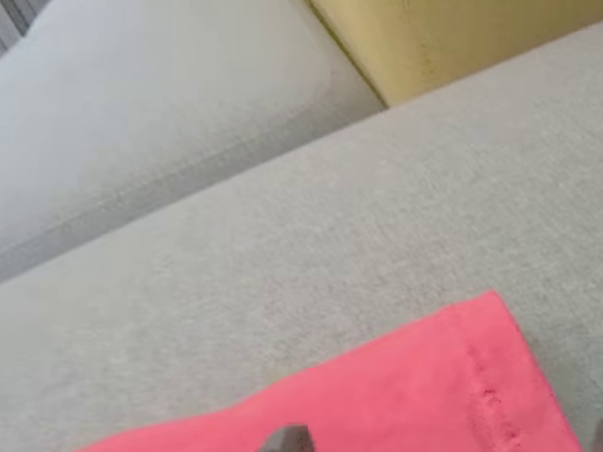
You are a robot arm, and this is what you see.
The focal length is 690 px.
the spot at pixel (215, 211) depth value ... 37.1 cm
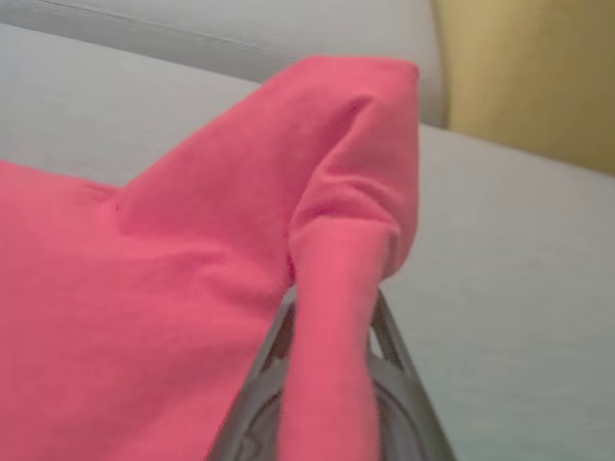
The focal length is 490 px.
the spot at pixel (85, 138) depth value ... 26.1 cm
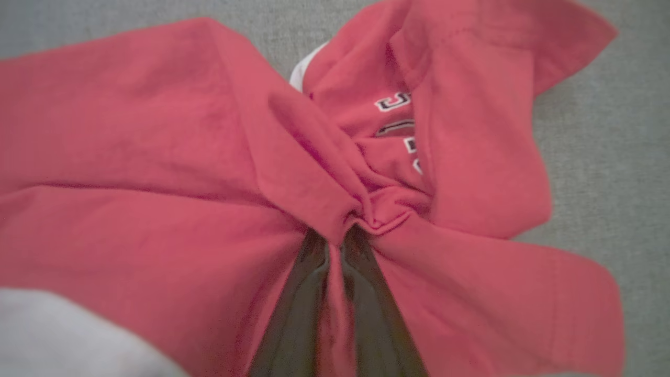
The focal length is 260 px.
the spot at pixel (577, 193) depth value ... 10.6 cm
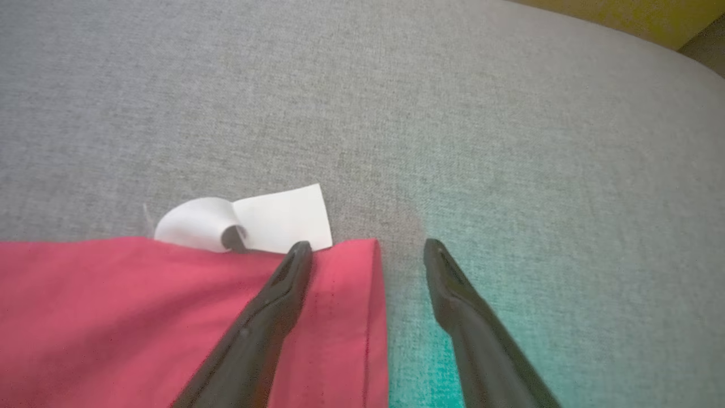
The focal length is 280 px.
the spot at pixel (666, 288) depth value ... 12.1 cm
